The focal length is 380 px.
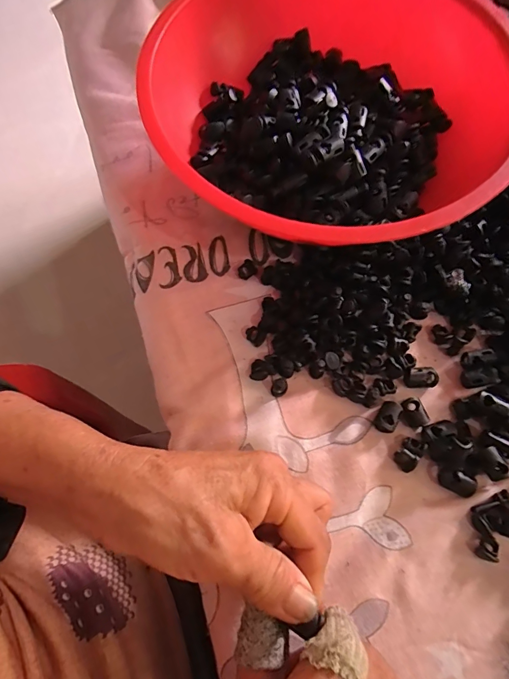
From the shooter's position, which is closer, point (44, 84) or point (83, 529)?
point (83, 529)

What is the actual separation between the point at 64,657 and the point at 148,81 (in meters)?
0.330

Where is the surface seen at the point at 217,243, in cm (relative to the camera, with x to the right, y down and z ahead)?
(-3.0, -7.4, 30.3)

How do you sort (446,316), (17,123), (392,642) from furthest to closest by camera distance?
(17,123) → (446,316) → (392,642)

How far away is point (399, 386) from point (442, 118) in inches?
8.20

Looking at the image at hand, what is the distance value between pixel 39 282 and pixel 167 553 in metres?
0.742

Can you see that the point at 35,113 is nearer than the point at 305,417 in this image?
No

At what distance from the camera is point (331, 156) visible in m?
0.248

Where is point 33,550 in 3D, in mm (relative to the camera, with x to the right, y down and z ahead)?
(-134, 128, 217)

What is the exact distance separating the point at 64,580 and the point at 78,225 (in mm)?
744

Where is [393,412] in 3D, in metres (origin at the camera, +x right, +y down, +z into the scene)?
(0.091, 0.049, 0.254)

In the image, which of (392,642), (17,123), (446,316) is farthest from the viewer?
(17,123)

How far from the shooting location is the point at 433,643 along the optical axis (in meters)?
0.214

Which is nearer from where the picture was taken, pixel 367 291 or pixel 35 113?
pixel 367 291

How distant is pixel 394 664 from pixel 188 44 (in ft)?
1.380

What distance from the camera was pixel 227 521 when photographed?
15.3cm

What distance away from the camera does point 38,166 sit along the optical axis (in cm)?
83.3

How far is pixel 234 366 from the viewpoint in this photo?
26.6 cm

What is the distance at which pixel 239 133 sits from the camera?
10.37 inches

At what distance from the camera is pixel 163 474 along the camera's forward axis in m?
0.159

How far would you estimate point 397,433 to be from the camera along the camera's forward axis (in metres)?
0.259

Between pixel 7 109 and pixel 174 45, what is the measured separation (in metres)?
0.786

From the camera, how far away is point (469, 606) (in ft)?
0.730
